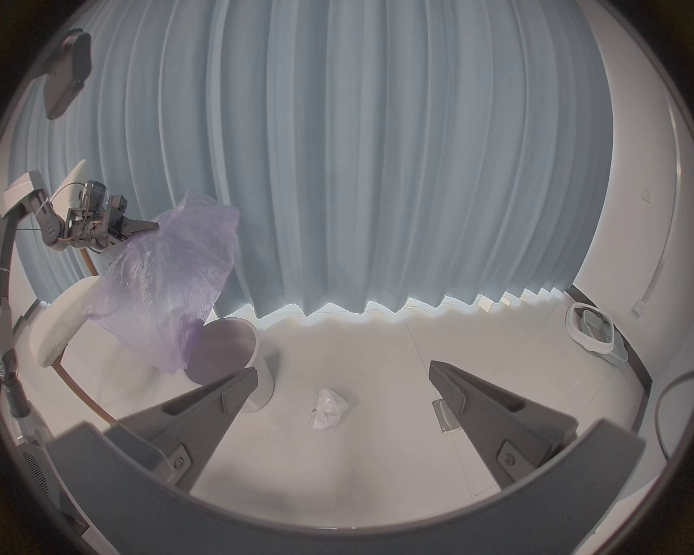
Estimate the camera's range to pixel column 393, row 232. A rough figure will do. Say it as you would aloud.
sixty-three centimetres
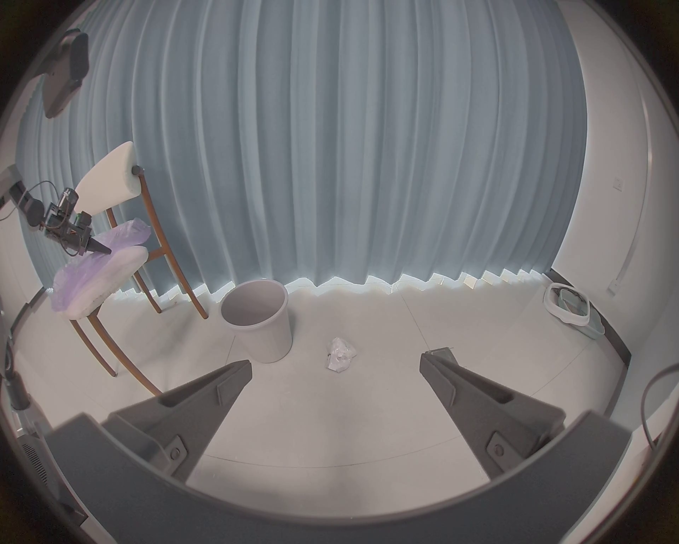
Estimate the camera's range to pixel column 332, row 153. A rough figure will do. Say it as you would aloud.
sixty-three centimetres
